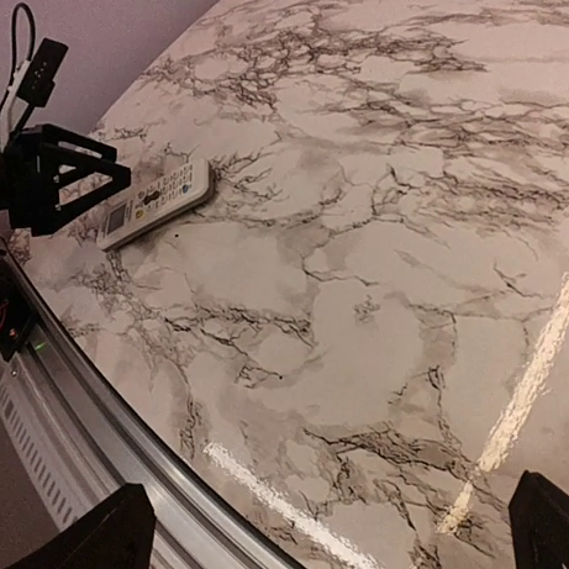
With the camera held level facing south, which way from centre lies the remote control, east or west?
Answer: east
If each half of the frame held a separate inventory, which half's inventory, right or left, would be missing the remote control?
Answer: right
